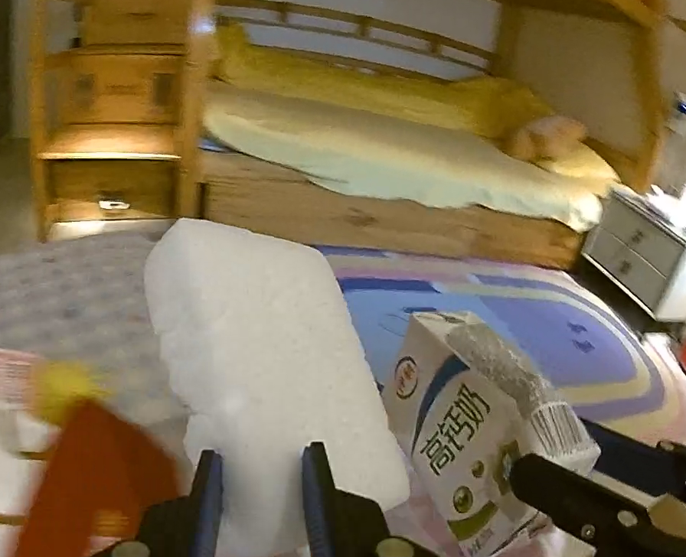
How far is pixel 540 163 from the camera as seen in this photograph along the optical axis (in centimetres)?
199.5

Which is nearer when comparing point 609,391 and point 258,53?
point 609,391

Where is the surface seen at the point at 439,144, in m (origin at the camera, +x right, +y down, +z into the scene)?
(0.379, -0.521, 1.751)

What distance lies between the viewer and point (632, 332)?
5.119 ft

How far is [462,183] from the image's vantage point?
1.50m

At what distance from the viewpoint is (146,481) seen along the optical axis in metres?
0.19

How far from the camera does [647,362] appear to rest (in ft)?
4.57

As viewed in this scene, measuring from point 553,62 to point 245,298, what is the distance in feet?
9.44

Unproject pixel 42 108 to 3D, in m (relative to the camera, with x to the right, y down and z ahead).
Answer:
(-0.787, -0.508, 1.047)

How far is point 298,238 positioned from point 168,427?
121.3 cm

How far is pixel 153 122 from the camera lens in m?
1.47

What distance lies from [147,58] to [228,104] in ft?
1.24

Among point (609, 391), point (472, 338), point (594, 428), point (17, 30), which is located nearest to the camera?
point (594, 428)

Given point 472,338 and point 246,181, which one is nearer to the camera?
point 472,338

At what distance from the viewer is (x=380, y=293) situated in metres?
1.32

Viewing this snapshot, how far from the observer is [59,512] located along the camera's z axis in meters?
0.14

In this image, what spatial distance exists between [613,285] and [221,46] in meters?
1.87

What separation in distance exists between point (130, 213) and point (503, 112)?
210.7cm

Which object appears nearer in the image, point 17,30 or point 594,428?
point 594,428

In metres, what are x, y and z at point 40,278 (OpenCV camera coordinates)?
(-0.260, -0.008, 0.350)

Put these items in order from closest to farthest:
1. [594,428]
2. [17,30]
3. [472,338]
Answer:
[594,428] < [472,338] < [17,30]

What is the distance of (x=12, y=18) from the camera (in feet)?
5.92

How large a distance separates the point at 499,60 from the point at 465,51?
0.24 metres
